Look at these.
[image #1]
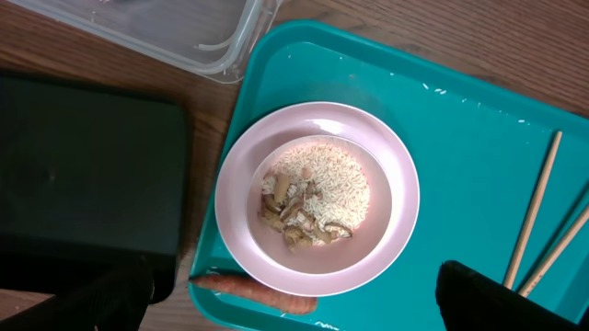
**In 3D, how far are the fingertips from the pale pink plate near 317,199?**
The pale pink plate near 317,199 sits 0.173 m from the gripper's fingertips.

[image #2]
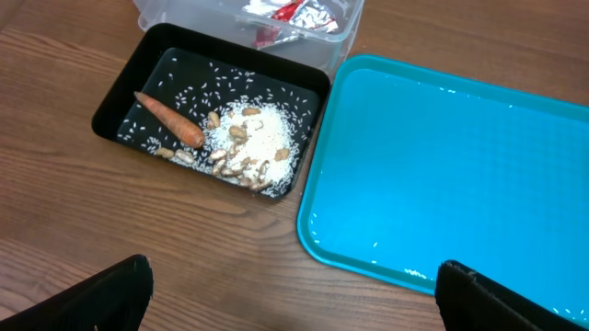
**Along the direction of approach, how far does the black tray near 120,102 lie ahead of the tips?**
The fingertips would draw even with the black tray near 120,102 after a forward move of 0.328 m.

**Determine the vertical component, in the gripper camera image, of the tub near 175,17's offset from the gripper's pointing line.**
In the gripper's frame, the tub near 175,17 sits relative to its pointing line, up or down, at 0.078 m up.

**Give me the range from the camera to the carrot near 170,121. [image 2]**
The estimated depth of the carrot near 170,121 from the camera is 0.397 m.

